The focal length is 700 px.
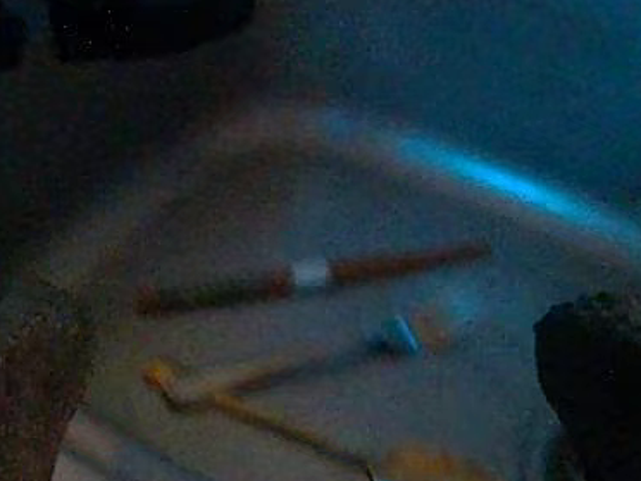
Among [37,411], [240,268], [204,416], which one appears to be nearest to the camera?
[37,411]

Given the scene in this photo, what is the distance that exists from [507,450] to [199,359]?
17.1cm

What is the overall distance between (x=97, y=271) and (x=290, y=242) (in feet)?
0.396

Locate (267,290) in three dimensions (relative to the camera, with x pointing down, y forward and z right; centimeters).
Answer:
(3.0, 41.5, -3.2)

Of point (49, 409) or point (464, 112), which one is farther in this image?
point (464, 112)

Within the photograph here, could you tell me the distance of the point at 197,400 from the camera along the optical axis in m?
0.366

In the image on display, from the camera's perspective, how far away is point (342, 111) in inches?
19.17

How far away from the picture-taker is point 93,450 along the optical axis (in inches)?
5.90

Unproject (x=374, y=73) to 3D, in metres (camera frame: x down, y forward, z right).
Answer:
(-0.112, 0.468, 0.035)

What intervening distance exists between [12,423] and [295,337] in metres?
0.326

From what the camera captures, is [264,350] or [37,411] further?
[264,350]

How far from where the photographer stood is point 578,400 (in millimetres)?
96

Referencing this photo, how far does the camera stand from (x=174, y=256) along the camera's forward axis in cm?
42.5

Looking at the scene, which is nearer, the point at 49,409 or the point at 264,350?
the point at 49,409

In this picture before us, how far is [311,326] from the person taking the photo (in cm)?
40.2

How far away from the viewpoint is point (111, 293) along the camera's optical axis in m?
0.403

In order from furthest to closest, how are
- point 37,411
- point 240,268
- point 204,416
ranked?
point 240,268 > point 204,416 > point 37,411

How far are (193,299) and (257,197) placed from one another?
0.091 meters

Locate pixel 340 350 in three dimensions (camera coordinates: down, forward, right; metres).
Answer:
(0.063, 0.394, 0.010)

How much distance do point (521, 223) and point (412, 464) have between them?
0.586 ft

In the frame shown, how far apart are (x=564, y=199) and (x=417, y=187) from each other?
92mm

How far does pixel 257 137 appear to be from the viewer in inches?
19.21

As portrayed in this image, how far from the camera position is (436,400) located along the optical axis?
14.86 inches
